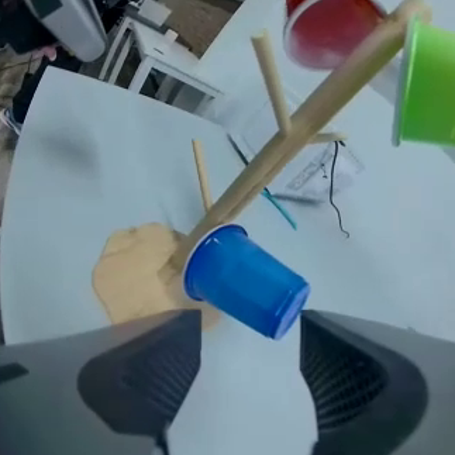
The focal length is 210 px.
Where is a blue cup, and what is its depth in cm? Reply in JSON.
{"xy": [230, 275], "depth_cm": 13.8}
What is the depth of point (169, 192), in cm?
35.0
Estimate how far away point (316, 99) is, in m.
0.119
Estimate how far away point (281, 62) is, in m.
1.268
